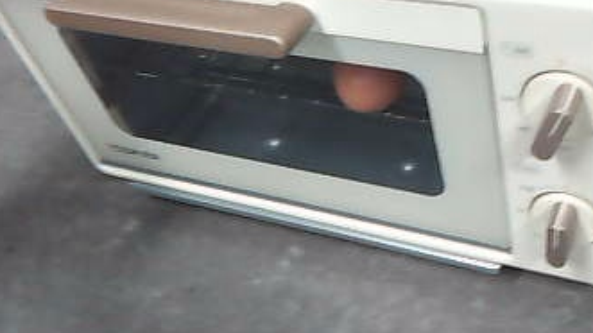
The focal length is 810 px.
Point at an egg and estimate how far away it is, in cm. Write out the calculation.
Position in the image: (368, 88)
Edge pixels: (334, 84), (398, 94)
Apparent span = √((398 − 334)² + (94 − 84)²) = 65 px
Actual span ≈ 3.3 cm
Distance from the camera = focal length × actual span / apparent span = 810 × 3.3 / 65 = 41.1 cm
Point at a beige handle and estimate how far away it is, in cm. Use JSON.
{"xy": [185, 20], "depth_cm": 36.2}
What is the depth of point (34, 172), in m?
0.605
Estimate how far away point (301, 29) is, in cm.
35.0
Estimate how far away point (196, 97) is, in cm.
58.8
